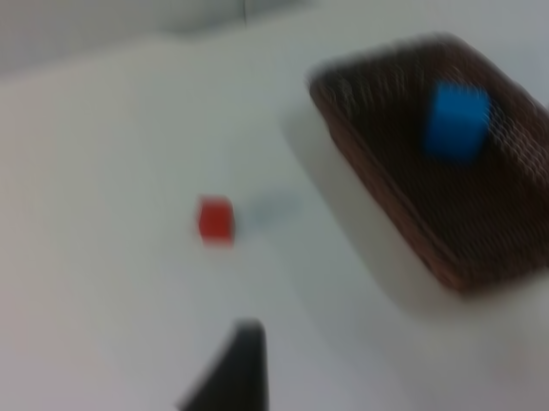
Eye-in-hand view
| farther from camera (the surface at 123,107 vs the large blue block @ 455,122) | the surface at 123,107 |
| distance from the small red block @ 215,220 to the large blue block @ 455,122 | 246 mm |
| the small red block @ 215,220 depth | 478 mm |
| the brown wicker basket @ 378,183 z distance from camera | 454 mm |
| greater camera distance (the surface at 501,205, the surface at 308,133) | the surface at 308,133 |
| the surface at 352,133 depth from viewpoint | 487 mm |
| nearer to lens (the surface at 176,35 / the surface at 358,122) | the surface at 358,122 |
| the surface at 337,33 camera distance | 729 mm |
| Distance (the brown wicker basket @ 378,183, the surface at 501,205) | 136 mm |
